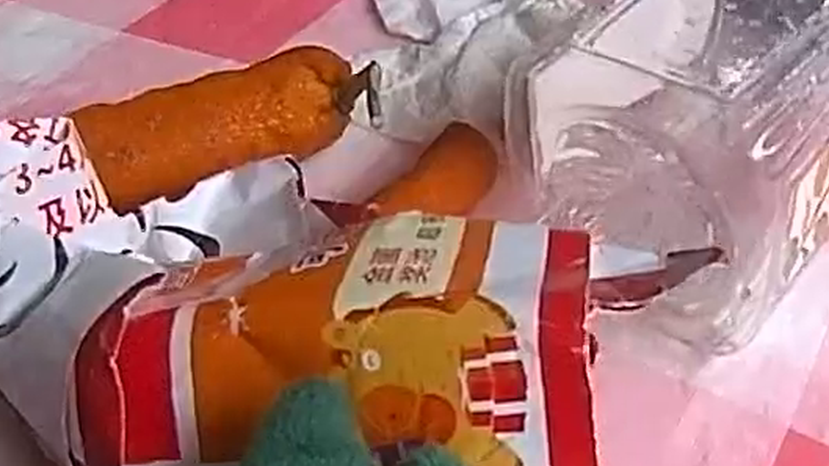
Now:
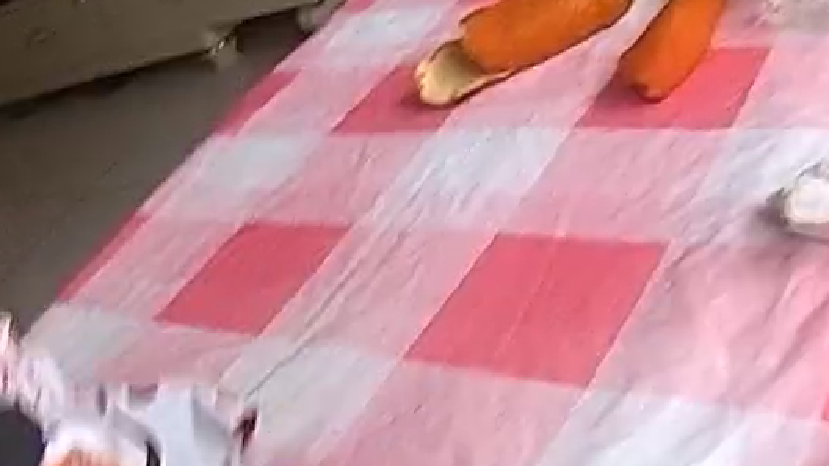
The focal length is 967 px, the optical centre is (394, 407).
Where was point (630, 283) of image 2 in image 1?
out of view
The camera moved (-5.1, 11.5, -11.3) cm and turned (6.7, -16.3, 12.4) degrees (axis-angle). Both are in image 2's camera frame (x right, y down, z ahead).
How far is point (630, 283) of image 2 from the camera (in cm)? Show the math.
Same point in image 1: out of view, so can't triangulate
Depth by eye ~ 23.8 cm
